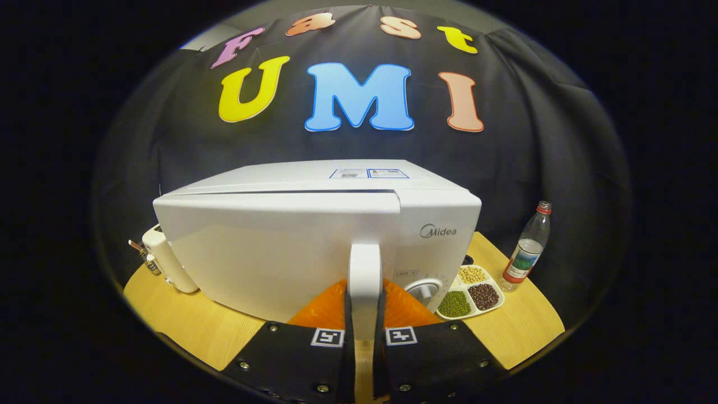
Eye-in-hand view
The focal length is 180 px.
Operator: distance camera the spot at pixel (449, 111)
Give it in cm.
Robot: 48.1 centimetres
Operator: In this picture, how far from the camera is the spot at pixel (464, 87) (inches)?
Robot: 17.1 inches
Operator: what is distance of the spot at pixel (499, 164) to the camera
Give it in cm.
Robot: 51.3 centimetres
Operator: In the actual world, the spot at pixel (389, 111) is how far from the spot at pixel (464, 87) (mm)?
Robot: 320 millimetres
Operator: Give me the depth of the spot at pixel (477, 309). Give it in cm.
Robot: 22.4 centimetres
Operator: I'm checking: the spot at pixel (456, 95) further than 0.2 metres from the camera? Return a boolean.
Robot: True
